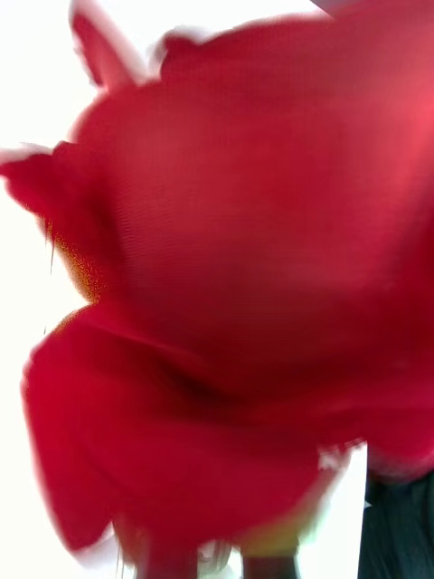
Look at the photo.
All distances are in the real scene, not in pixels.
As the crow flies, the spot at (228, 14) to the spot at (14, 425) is 31.1 cm.
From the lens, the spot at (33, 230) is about 19.8 cm away.
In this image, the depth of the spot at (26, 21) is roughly 18.8 cm.
